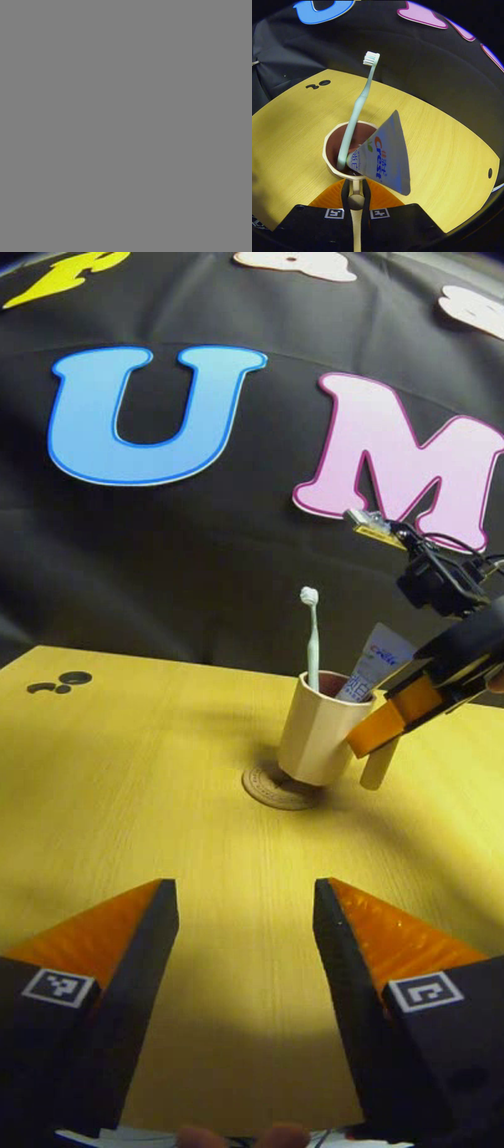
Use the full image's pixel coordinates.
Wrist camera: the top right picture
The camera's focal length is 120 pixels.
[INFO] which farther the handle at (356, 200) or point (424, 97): Point (424, 97).
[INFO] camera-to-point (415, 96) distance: 41 centimeters.
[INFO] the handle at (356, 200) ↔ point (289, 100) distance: 48 centimeters.
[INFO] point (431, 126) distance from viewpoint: 33 centimeters.
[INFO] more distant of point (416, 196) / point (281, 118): Point (281, 118).
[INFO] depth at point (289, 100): 35 centimeters.
